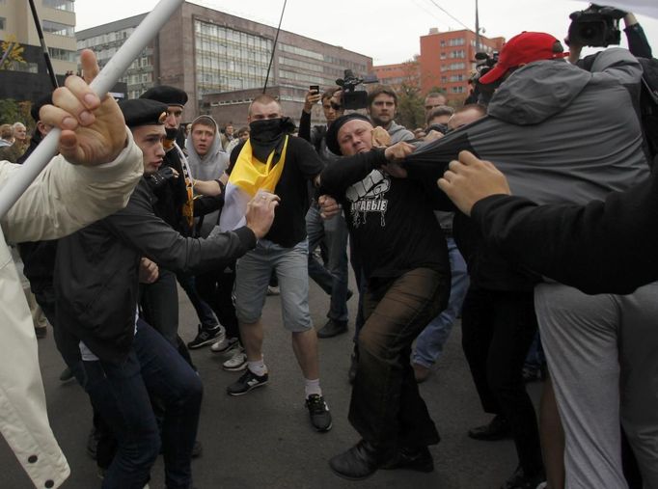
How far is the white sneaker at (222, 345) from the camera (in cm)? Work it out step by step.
Edge pixels: (211, 351), (237, 339)
Actual span parallel to the image plane ≈ 22.9 cm
Span in pixels = sqrt((237 - 211)^2 + (351 - 339)^2) = 29 px
Focal length ≈ 560 px
Distance from the camera = focal length * actual span / span in pixels = 560 * 22.9 / 29 = 442.2 cm
